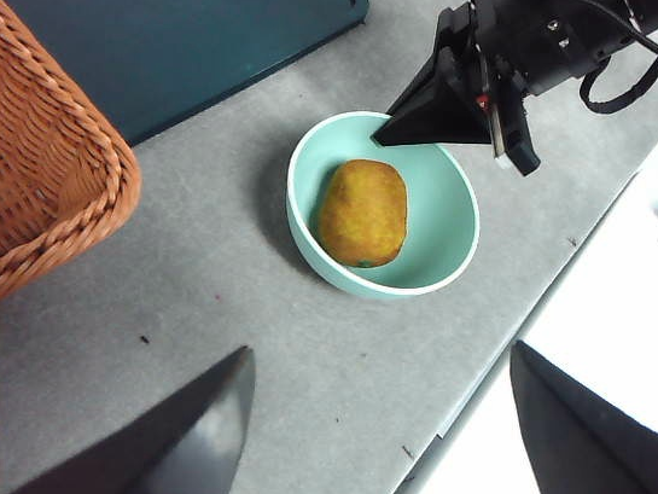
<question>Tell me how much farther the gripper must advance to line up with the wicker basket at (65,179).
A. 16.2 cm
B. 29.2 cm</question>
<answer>A</answer>
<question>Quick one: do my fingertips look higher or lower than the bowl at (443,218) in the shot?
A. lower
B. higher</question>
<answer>A</answer>
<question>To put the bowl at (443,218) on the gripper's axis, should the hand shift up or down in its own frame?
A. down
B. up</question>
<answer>A</answer>
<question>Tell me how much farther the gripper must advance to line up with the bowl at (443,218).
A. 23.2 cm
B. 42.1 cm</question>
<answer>A</answer>
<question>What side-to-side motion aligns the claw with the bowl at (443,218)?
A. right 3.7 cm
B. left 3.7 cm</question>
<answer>A</answer>
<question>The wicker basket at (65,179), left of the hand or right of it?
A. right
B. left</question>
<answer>B</answer>
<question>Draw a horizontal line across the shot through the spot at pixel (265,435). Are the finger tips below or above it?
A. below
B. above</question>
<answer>B</answer>
